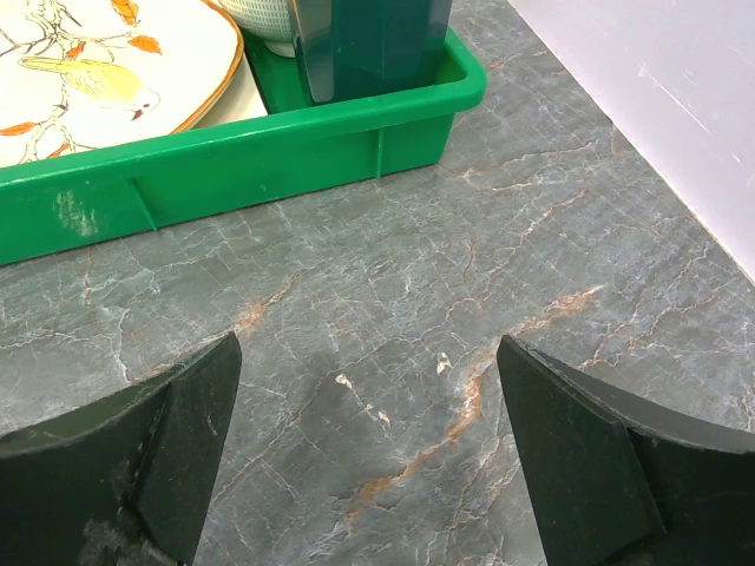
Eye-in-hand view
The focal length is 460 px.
- Looking down the gripper's axis, how far ahead of the tips is the green tray at (64, 203)? Roughly is fine. Tell me briefly.
- 0.08 m more.
- Camera-to-plate at (103, 73) range? Roughly is fine. Answer in a sentence.
- It's 0.29 m away.
- I'm aiming for the green tray at (64, 203): left or right from here? Answer in a sentence.
- The answer is left.
- sideways offset the plate at (103, 73) vs gripper
Roughly is fine. Tell me briefly.
- Probably 0.17 m to the left.
